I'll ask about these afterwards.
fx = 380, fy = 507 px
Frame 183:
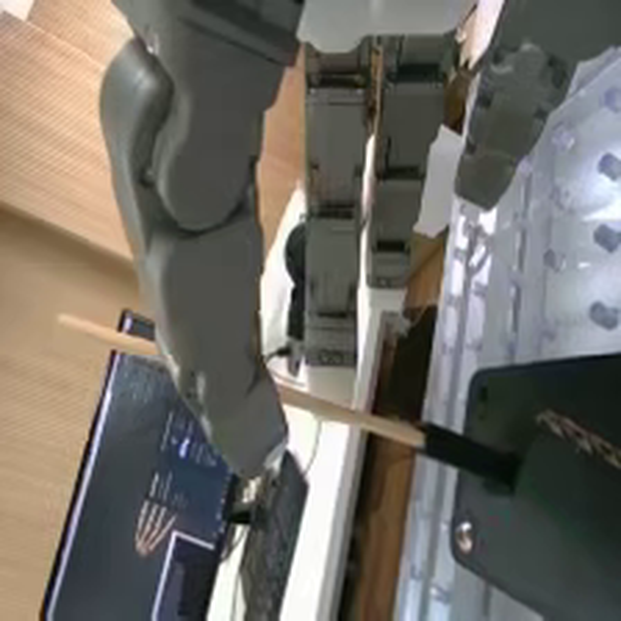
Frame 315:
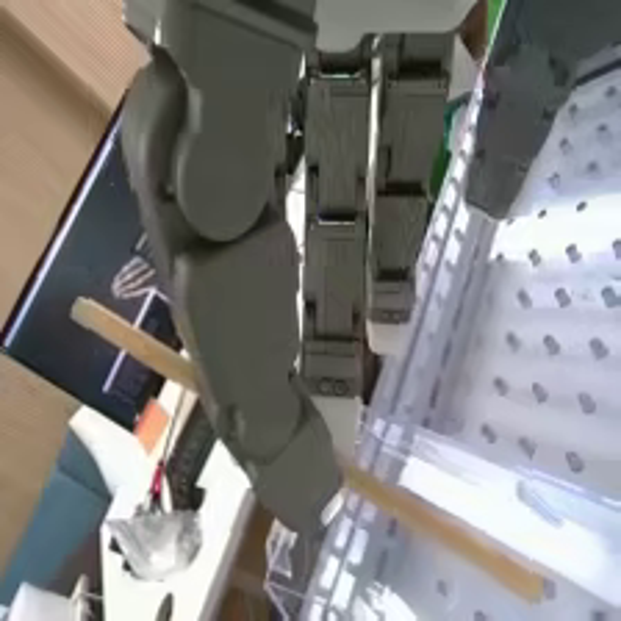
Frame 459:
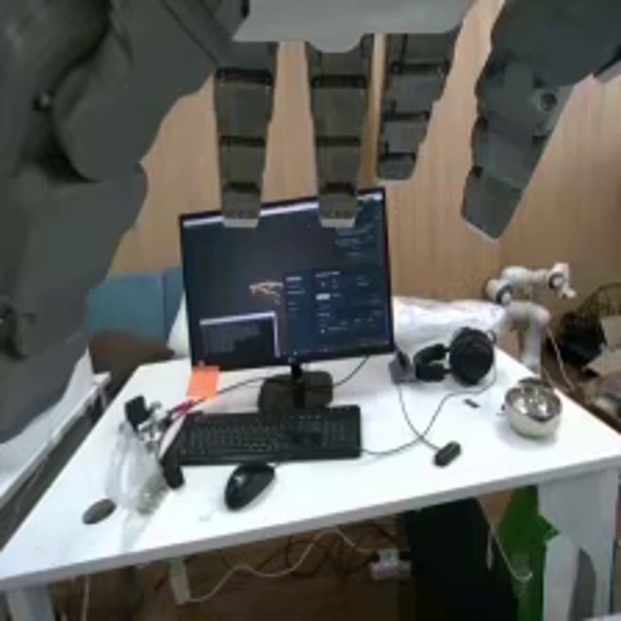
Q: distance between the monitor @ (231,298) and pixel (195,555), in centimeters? about 107.2 cm
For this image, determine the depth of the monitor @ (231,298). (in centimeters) about 100.5 cm
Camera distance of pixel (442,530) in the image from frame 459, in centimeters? about 97.2 cm
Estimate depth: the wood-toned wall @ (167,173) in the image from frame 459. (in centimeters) about 251.1 cm
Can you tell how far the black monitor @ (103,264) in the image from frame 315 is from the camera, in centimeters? about 83.3 cm
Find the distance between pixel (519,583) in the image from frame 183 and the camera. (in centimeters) about 14.0 cm
